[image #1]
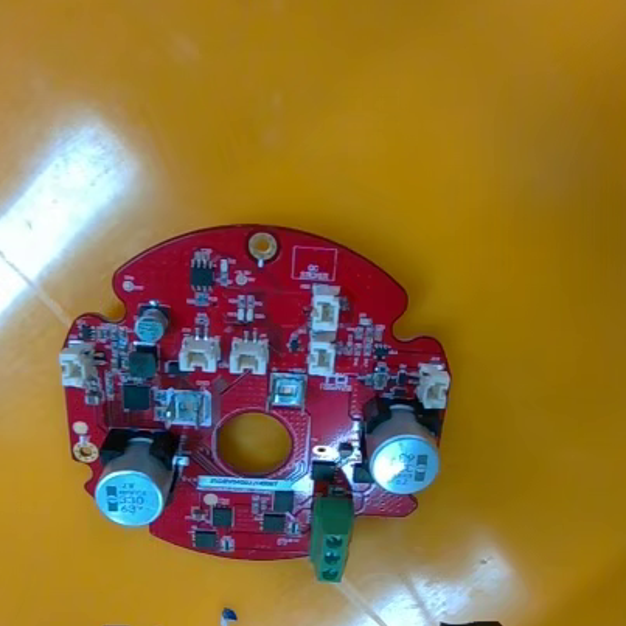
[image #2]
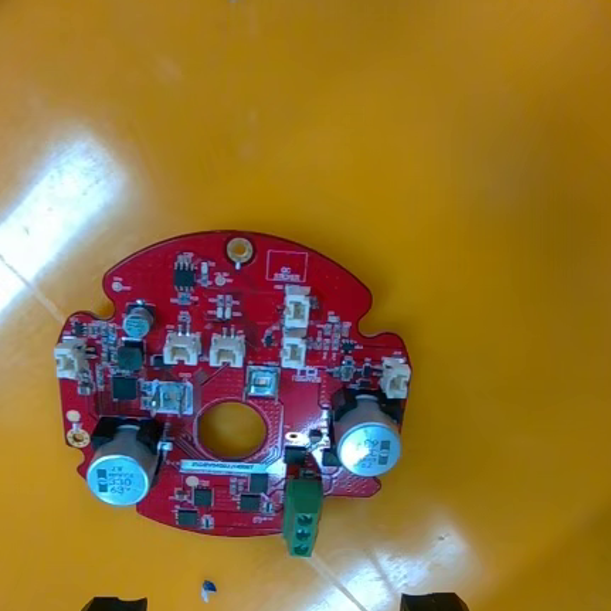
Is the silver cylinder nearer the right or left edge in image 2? left
